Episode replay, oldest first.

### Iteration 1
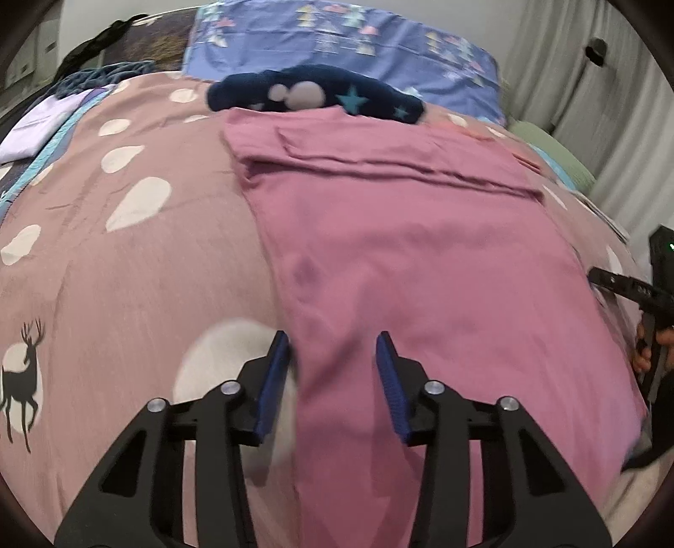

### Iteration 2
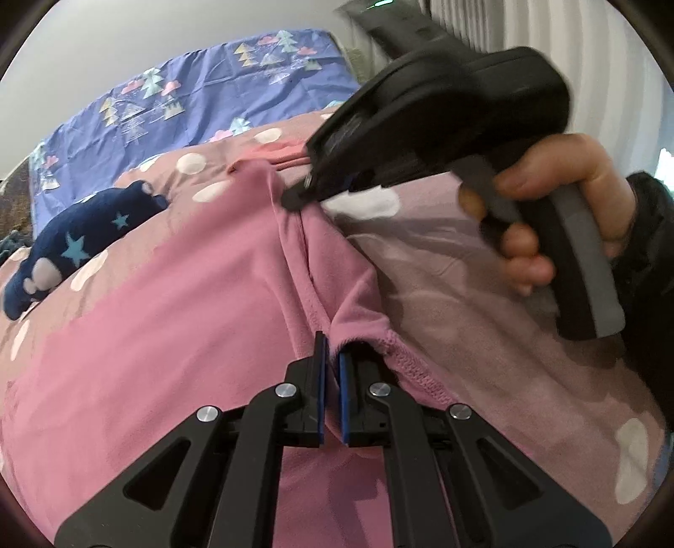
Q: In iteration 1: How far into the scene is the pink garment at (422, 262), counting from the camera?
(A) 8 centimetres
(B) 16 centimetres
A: B
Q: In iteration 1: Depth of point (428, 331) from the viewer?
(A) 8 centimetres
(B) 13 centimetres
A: B
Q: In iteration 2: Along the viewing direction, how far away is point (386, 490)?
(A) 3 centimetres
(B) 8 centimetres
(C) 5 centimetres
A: B
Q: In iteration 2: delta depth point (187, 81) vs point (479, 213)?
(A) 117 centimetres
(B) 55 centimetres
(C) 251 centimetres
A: B
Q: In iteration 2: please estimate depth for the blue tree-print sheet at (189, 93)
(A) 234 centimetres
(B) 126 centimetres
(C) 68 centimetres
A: C
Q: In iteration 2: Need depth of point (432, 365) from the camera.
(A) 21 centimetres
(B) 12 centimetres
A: B
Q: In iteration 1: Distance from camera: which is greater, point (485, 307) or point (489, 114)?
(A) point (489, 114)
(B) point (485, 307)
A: A
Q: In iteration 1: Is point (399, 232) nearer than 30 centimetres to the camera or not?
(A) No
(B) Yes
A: B
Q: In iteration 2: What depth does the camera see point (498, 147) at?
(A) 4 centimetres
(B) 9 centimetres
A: B
